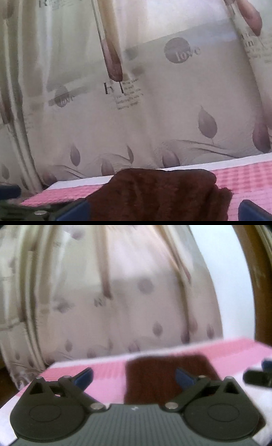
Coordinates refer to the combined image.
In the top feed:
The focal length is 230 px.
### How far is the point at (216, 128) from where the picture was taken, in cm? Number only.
62.6

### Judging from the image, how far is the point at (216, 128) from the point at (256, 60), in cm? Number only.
22.1

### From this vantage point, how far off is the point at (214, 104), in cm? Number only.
61.8

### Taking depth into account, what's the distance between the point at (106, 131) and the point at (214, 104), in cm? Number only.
35.4

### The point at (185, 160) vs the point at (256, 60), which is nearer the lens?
point at (256, 60)

